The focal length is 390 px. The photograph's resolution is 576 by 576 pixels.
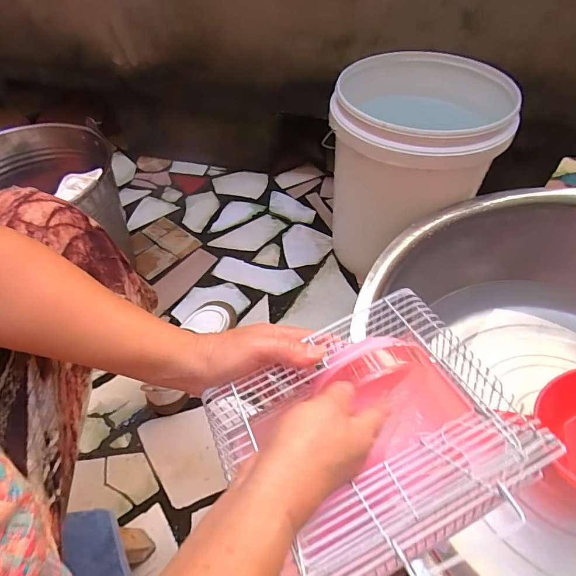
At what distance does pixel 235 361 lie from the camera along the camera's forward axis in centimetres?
32.9

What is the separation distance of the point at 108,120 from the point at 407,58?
2.910 ft

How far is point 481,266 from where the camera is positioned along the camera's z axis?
2.504 ft

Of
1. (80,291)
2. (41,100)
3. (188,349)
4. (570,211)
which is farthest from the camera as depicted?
(41,100)

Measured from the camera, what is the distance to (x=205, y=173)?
3.840 feet

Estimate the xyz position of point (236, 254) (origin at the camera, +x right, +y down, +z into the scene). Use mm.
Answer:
(-125, -81, 942)

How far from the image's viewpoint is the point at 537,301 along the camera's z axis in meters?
0.769

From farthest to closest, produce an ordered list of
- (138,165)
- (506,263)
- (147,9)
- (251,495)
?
(138,165)
(147,9)
(506,263)
(251,495)

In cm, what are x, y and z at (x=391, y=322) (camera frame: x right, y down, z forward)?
(10.4, 3.5, 39.1)

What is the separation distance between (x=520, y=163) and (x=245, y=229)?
2.247 feet

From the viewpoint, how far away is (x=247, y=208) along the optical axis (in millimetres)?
1052

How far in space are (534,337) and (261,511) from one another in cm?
72.1

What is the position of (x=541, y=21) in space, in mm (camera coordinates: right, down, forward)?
(468, -492, 718)

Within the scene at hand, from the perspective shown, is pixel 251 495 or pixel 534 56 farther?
pixel 534 56

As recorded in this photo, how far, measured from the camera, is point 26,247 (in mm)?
292

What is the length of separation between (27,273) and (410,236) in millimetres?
527

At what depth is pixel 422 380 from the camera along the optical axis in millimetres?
403

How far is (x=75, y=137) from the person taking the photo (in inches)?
31.07

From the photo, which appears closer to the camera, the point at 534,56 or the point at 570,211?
the point at 570,211

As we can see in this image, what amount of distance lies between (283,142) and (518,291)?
712 mm

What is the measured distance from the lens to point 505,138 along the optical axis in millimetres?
611

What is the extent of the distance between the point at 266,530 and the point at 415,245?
536 millimetres

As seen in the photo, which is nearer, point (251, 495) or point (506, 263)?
point (251, 495)
